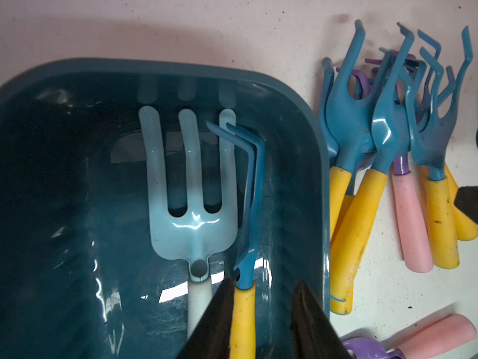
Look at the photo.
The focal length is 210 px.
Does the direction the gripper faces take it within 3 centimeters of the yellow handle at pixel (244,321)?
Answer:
No.
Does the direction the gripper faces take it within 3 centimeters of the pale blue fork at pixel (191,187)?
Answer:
No.
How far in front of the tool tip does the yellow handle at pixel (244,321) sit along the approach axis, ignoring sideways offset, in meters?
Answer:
0.033 meters.
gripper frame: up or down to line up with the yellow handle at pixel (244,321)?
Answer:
Down.
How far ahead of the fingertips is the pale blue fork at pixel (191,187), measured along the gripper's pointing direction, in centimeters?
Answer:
6.9 centimeters.
